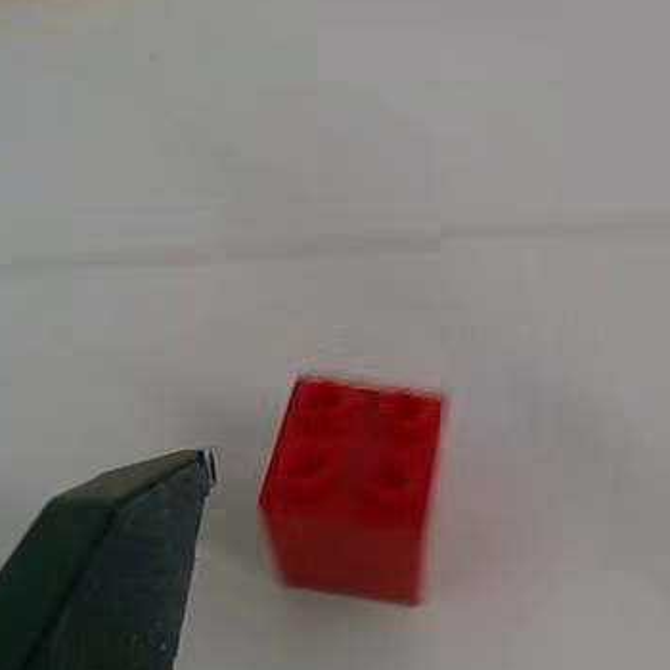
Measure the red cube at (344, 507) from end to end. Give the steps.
Physical span ~ 4.3 cm
Edges: (335, 592), (359, 383)
Apparent span = sqrt((359 - 335)**2 + (592 - 383)**2) = 210 px
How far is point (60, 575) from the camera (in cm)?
6.5
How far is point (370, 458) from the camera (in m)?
0.142
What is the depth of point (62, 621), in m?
0.062
